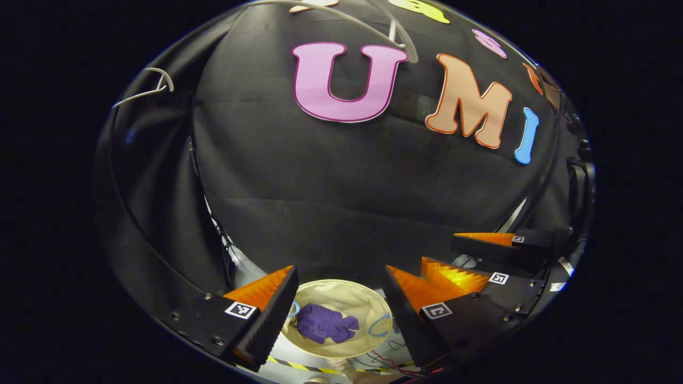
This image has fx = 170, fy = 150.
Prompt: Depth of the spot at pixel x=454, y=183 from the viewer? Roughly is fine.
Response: 44 cm

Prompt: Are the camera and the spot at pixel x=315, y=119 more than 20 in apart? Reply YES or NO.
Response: NO

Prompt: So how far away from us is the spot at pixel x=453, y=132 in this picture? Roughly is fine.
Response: 36 cm

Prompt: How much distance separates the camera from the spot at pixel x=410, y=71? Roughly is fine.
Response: 29 cm

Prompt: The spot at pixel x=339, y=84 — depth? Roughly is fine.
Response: 34 cm

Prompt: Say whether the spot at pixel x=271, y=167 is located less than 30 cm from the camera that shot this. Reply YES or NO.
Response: NO

